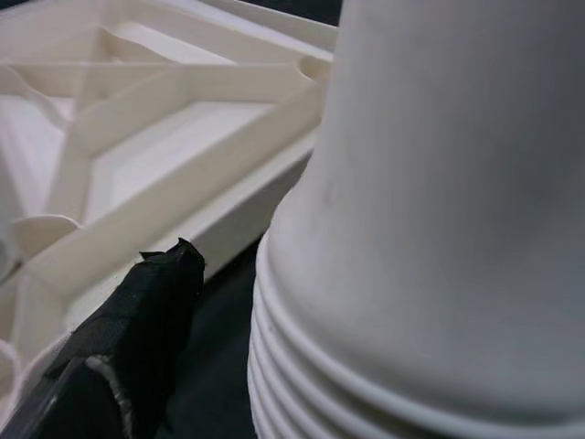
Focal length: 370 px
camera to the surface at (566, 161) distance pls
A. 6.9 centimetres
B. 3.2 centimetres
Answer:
A
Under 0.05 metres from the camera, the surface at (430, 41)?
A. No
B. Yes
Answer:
A
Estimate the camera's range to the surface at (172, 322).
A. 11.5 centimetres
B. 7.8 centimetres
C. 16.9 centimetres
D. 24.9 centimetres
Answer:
B
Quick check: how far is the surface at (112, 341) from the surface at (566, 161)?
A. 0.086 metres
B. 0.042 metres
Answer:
A
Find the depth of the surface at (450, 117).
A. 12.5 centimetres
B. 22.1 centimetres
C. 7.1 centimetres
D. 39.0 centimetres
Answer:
C
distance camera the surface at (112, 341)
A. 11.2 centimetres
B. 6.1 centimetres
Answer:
B
